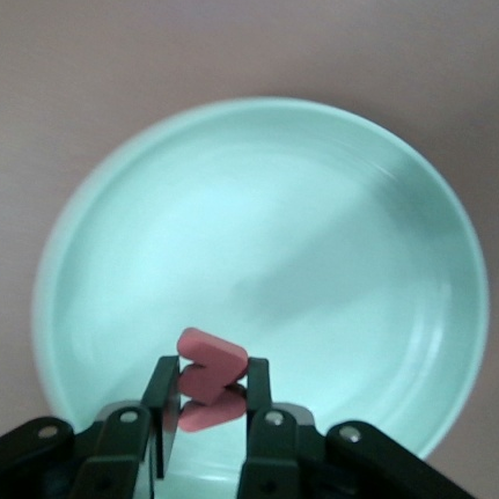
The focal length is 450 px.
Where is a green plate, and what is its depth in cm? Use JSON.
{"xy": [271, 224], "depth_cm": 21.3}
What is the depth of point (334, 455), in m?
0.11
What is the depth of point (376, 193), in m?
0.21
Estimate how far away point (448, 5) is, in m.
0.21
